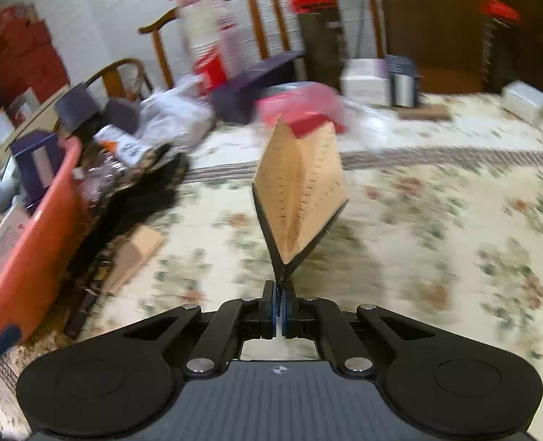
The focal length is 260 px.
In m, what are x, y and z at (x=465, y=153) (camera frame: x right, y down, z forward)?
(0.209, -0.073, 0.229)

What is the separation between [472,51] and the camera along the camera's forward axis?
18.86 inches

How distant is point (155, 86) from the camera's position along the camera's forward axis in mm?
1202

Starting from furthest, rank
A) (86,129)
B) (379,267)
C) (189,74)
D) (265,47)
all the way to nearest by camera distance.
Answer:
(265,47) > (189,74) > (86,129) > (379,267)

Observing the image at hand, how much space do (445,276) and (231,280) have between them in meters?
0.164

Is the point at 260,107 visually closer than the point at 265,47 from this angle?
Yes

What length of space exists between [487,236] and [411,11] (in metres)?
1.074

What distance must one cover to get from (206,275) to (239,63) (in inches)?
13.12

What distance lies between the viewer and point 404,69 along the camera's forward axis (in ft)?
0.928

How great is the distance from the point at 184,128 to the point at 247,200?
163 mm

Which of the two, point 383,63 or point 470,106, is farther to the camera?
point 383,63

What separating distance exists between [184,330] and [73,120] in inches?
14.12

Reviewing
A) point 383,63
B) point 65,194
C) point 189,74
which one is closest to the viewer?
point 65,194

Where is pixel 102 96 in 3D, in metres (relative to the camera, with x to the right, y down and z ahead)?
(-0.989, -0.718, 1.217)

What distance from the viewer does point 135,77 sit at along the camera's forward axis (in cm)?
115.0

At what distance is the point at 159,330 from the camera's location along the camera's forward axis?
0.074 meters

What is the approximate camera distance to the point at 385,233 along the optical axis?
0.200 metres

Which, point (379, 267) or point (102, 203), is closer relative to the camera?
point (379, 267)

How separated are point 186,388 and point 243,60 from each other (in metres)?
0.447

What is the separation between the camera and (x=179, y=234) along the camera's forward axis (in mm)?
257

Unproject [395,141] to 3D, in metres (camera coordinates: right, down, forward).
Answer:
(0.135, -0.087, 0.266)

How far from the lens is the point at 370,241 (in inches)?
7.84

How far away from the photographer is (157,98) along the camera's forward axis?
0.363 metres
